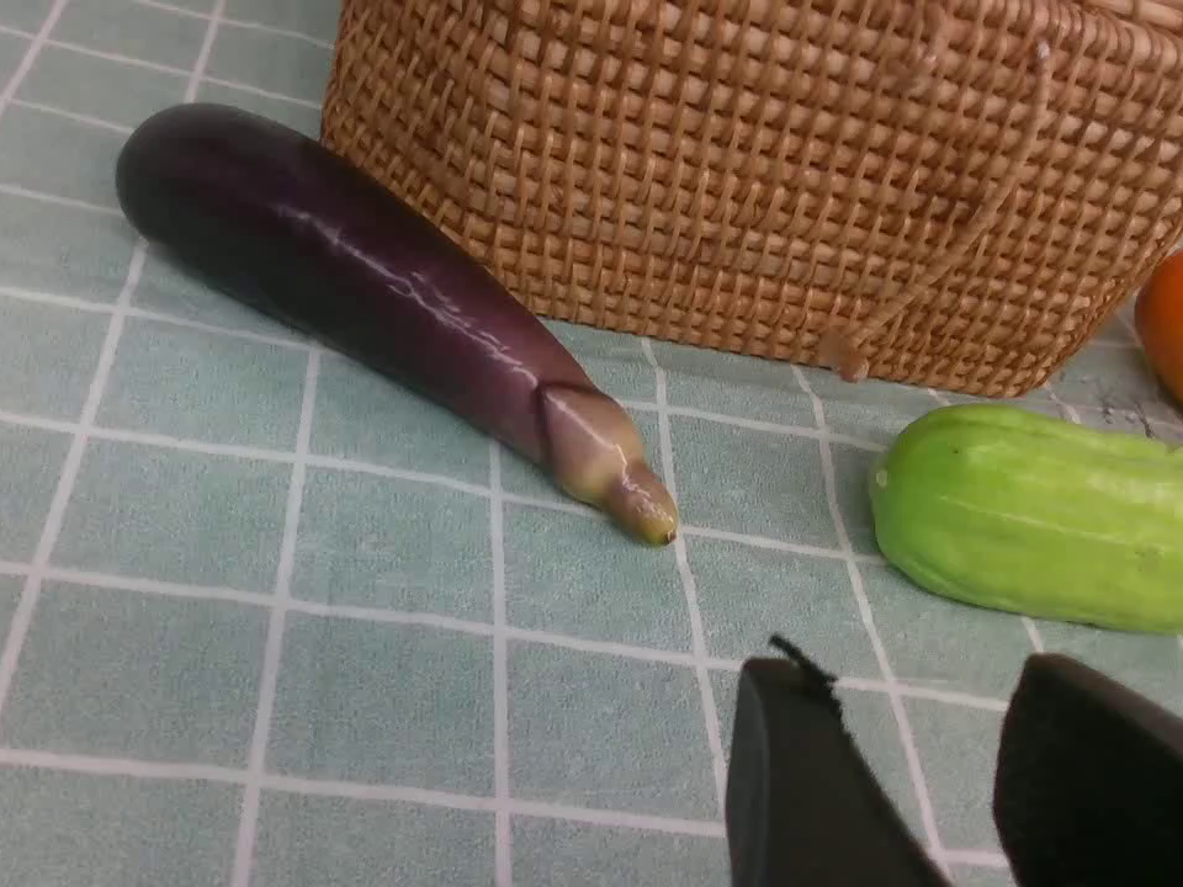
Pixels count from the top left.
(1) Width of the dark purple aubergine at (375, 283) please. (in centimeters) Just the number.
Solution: 3.8
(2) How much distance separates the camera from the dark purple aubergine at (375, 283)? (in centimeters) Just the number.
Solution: 26.7
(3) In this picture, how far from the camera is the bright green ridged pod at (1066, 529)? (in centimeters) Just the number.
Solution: 26.7
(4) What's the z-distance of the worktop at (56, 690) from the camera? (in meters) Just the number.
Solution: 0.213
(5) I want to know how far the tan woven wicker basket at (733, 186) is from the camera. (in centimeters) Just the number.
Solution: 28.6
